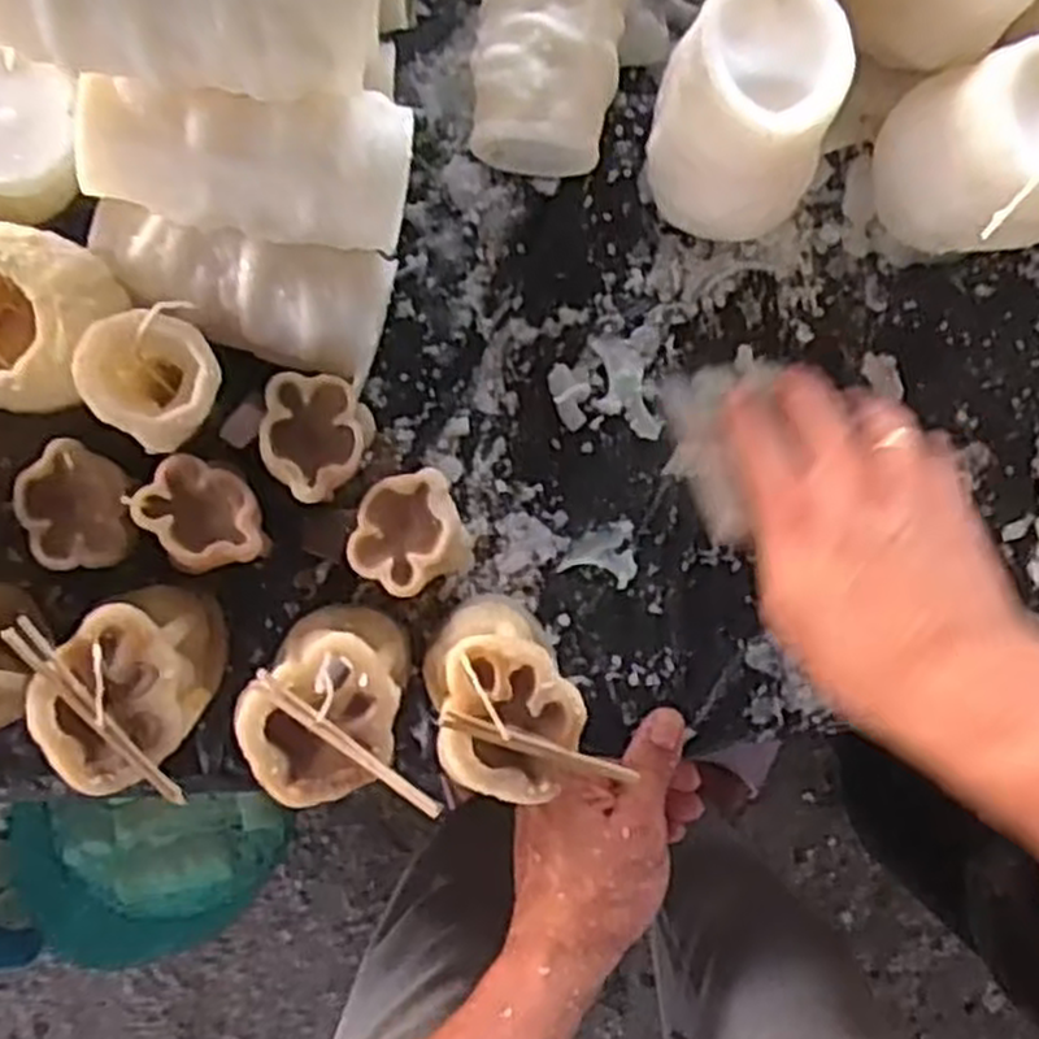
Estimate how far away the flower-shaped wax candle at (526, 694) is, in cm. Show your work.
Opposite edges: (443, 624), (553, 798)
Real span ≈ 9.0 cm
Span in pixels = √((553 − 443)² + (798 − 624)²) = 206 px
Focal length ≈ 1000 px
Depth = focal length × real span / span in pixels = 1000 × 9.0 / 206 = 43.7 cm
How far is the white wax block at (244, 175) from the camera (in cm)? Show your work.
Opposite edges: (74, 136), (410, 175)
Real span ≈ 12.6 cm
Span in pixels = √((410 − 74)² + (175 − 136)²) = 338 px
Depth = focal length × real span / span in pixels = 1000 × 12.6 / 338 = 37.3 cm
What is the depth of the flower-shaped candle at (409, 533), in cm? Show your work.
Opposite edges: (347, 559), (459, 512)
Real span ≈ 5.4 cm
Span in pixels = √((459 − 347)² + (559 − 512)²) = 121 px
Depth = focal length × real span / span in pixels = 1000 × 5.4 / 121 = 44.6 cm
